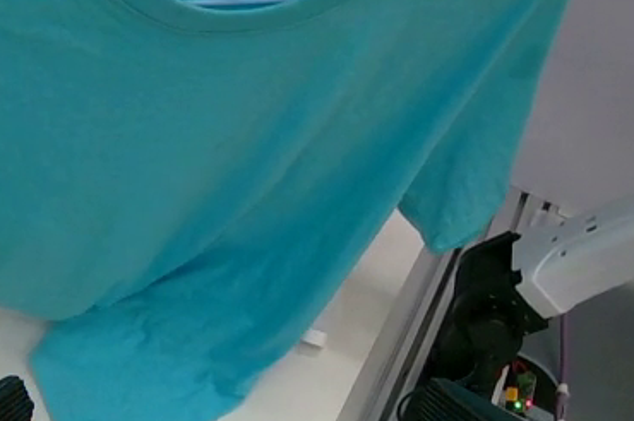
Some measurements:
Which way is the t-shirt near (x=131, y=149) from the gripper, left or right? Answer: left
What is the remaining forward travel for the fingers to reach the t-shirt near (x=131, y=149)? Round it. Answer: 9 in
